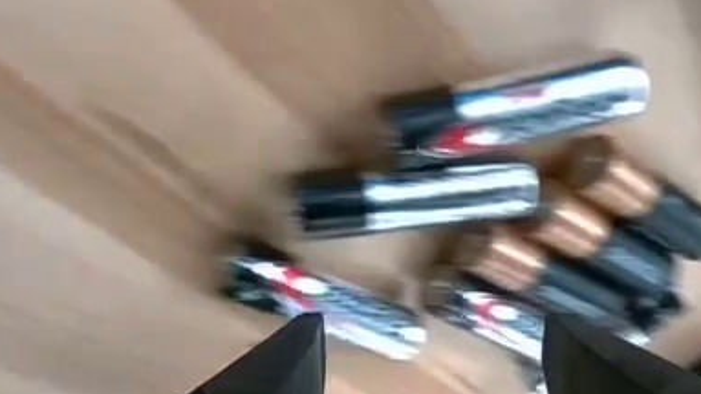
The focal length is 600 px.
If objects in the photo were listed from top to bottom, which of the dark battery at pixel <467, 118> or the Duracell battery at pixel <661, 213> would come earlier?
the dark battery

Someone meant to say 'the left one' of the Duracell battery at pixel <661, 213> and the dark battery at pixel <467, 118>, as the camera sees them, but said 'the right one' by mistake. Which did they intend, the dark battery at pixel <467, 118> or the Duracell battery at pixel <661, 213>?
the dark battery

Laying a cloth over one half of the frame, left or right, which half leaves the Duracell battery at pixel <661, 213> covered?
right

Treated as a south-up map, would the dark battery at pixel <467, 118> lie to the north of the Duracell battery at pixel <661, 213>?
no

